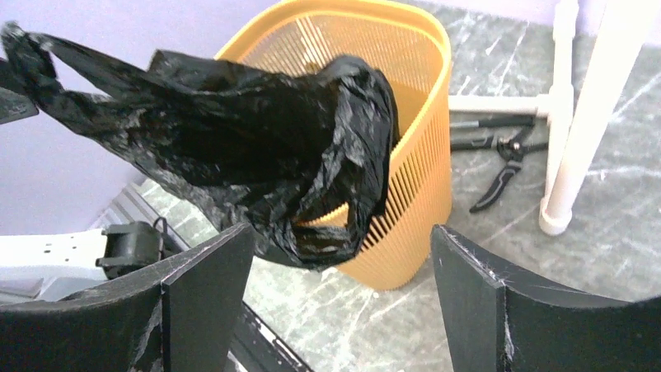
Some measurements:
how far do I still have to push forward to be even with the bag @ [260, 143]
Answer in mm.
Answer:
roughly 163mm
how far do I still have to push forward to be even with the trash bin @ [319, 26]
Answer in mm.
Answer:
roughly 325mm
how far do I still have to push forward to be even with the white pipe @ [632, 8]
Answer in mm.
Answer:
roughly 121mm
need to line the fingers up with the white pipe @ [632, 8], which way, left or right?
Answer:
right
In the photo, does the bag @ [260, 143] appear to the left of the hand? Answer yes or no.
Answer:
yes
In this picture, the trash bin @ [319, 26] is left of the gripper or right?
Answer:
left
